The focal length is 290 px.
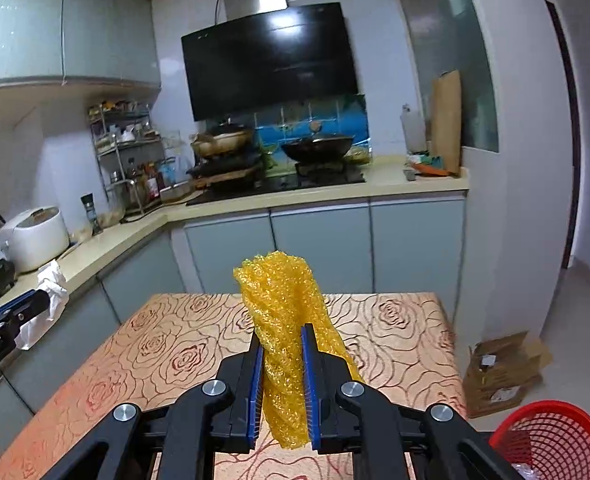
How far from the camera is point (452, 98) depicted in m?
0.87

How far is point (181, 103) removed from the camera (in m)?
1.44

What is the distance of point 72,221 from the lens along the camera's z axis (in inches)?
38.27

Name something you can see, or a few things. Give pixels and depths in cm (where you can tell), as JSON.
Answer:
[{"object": "yellow bubble-wrap strip", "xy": [281, 293], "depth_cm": 12.6}, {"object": "cardboard box", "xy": [502, 373], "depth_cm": 73.3}, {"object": "red mesh basket", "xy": [554, 458]}]

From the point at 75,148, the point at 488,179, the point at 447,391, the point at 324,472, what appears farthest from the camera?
the point at 75,148

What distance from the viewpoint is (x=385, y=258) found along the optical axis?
1064 mm

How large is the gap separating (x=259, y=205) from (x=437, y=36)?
1032mm

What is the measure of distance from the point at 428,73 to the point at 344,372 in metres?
1.45

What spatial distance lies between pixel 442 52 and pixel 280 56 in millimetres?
753

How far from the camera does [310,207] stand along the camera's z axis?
103.6cm

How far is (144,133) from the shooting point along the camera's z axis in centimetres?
132.5

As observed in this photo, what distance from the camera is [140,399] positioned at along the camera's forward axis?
13.69 inches

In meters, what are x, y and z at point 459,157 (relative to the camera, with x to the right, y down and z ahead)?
(0.619, -0.319, 0.936)

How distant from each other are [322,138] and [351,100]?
1.572ft

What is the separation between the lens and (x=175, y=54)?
1331 millimetres

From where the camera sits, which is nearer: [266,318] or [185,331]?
[266,318]

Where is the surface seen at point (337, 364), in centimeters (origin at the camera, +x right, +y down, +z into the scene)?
(1.5, 4.1, 9.0)

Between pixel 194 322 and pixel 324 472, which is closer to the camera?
pixel 324 472
